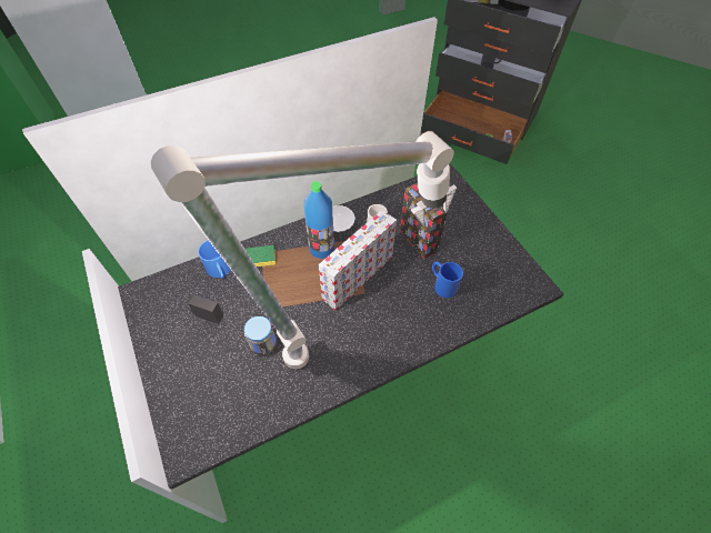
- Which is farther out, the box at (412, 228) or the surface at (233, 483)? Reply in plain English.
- Farther: the surface at (233, 483)
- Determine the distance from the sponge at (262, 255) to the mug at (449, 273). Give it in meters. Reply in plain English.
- That's roughly 0.62 meters.
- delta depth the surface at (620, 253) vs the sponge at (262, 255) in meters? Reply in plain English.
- The gap is 0.87 meters.
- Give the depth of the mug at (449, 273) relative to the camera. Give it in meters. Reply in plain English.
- Close to 1.51 meters.
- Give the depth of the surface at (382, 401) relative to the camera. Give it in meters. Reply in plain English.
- Roughly 1.99 meters from the viewpoint.
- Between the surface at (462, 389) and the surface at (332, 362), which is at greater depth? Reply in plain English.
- The surface at (462, 389) is more distant.
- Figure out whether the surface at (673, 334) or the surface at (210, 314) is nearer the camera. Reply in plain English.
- The surface at (210, 314), I think.
